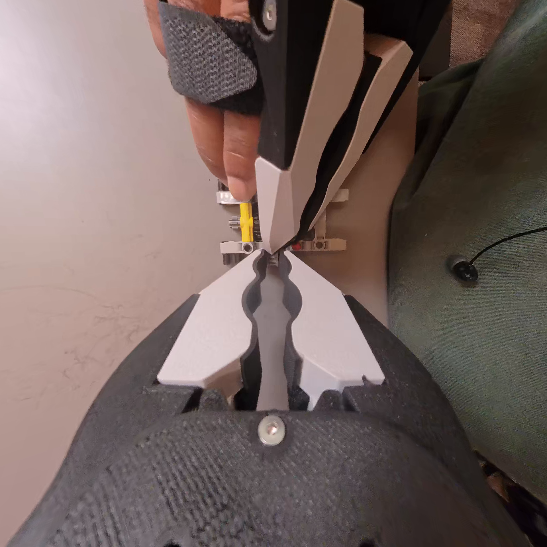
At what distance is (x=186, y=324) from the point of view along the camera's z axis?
81 mm

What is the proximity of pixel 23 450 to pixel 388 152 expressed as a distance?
332 millimetres

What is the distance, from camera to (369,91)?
0.280ft

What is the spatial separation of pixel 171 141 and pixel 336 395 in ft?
0.533

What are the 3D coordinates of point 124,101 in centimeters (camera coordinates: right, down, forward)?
(-8.7, -10.0, 13.3)

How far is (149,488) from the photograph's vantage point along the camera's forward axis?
42 millimetres

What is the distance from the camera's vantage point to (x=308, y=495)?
0.041 meters

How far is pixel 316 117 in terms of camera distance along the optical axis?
72 millimetres

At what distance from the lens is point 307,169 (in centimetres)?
8.7

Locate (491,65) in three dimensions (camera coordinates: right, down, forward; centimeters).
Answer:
(13.6, -13.0, 14.3)

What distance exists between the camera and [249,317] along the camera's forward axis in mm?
85

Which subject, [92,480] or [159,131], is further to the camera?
[159,131]

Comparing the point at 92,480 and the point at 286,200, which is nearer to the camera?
the point at 92,480

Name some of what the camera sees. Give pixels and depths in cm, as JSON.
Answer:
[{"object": "table", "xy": [89, 207], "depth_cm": 13.6}]

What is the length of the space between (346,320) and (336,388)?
0.086ft

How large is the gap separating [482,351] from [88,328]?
0.264 meters

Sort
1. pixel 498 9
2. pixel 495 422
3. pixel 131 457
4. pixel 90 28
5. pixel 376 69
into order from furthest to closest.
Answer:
1. pixel 498 9
2. pixel 495 422
3. pixel 90 28
4. pixel 376 69
5. pixel 131 457

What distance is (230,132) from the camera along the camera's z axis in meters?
0.084
